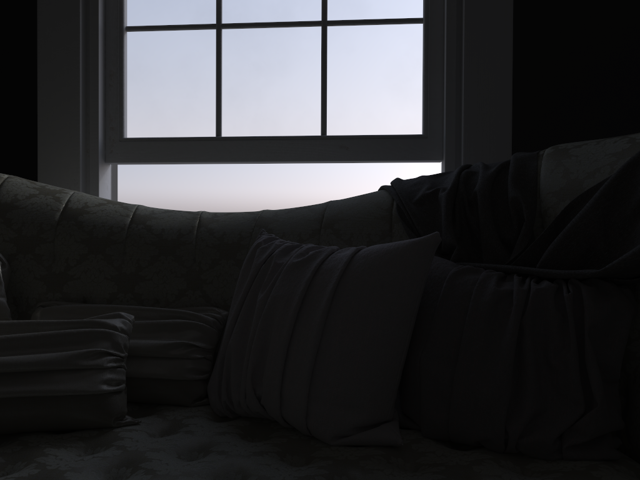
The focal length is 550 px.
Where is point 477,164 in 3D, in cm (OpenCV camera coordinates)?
(46, -25, 161)

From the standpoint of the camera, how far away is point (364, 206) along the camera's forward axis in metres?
1.63

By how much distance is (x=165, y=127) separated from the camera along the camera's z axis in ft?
7.45

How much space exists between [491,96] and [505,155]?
0.74 ft

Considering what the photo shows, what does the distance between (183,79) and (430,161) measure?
41.5 inches

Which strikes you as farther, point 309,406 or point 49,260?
point 49,260

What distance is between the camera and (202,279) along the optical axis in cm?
158

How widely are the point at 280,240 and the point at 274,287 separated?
21 cm

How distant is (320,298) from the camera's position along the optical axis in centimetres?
120

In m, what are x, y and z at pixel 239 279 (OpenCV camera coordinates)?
(-0.21, 0.07, 1.43)

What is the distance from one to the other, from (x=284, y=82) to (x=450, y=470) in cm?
168

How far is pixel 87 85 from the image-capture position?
2.23 m

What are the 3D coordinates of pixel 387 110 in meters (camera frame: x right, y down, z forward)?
(0.27, -0.55, 2.19)

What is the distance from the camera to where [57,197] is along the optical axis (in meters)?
1.73

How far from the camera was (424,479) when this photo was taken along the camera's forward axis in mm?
942

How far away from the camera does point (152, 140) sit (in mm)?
2252

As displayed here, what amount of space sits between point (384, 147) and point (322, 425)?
133 centimetres

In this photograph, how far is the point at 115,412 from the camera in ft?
3.91

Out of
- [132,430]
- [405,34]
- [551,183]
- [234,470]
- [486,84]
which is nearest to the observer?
[234,470]

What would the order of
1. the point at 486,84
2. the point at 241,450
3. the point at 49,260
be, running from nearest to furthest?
the point at 241,450, the point at 49,260, the point at 486,84

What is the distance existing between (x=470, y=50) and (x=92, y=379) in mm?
1701

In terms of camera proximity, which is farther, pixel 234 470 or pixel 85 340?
pixel 85 340

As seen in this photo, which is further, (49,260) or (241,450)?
(49,260)
